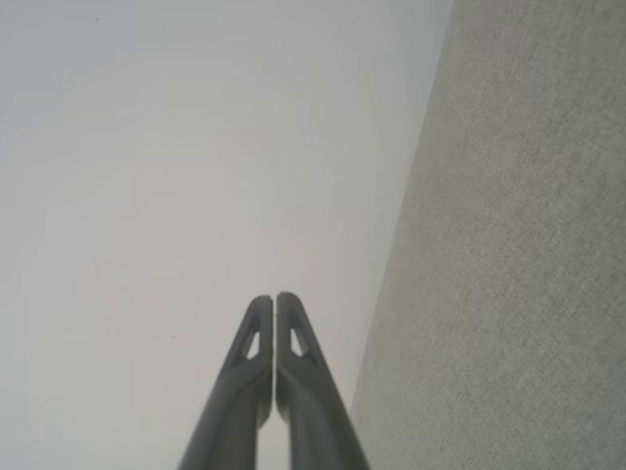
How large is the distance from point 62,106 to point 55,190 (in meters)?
0.118

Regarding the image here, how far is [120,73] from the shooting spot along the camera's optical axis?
46.7 cm

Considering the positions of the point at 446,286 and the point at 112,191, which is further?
the point at 112,191

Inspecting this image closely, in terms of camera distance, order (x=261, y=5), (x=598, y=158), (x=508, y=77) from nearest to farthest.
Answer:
(x=598, y=158), (x=508, y=77), (x=261, y=5)

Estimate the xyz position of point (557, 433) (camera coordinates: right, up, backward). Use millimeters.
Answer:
(110, -90, -188)

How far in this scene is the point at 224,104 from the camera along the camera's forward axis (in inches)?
19.86

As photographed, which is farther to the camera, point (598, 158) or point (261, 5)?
point (261, 5)

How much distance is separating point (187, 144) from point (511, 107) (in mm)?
401

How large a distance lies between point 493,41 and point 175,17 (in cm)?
36.6

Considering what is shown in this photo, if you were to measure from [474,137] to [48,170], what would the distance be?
0.517 m

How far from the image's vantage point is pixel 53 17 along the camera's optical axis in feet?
1.389

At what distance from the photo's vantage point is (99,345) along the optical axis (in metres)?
0.634

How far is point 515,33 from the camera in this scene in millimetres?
234

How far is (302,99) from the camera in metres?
0.518

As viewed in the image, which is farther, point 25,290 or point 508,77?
point 25,290

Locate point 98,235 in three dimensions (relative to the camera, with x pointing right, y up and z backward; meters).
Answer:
(-0.317, -0.002, -0.552)

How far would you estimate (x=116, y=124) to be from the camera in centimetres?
49.1

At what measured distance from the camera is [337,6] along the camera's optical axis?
0.487m

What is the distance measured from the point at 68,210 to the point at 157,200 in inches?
5.05

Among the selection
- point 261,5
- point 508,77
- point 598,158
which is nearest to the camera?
point 598,158

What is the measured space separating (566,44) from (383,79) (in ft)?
1.154

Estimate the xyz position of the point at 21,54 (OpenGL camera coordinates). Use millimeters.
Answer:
(-349, 217, -431)

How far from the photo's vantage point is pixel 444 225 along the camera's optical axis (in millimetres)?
306
